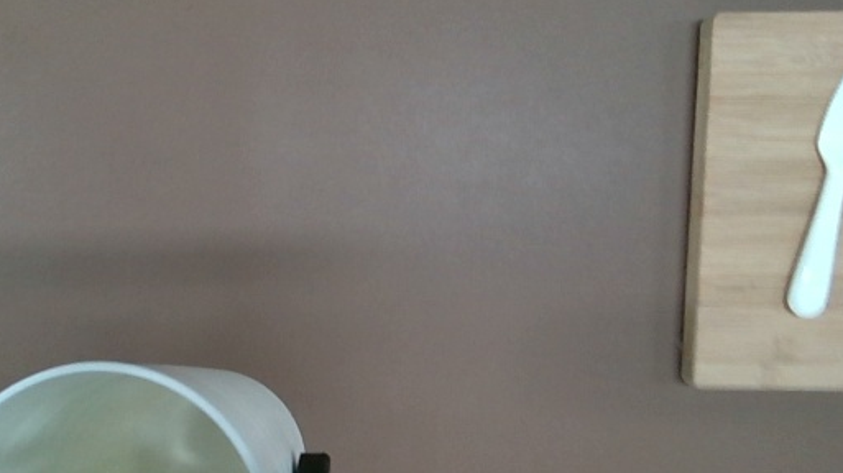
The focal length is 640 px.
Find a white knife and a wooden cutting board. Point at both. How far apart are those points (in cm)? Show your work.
White knife: pixel (810, 270), depth ≈ 39.8 cm
Wooden cutting board: pixel (774, 68), depth ≈ 38.9 cm
Difference across the image ≈ 12.8 cm
Depth difference = 39.8 − 38.9 = 0.9 cm
Total distance = √(difference across the image² + depth difference²) = √(12.8² + 0.9²) = 12.8 cm
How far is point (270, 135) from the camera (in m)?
0.41
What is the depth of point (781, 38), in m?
0.39
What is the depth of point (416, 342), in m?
0.42
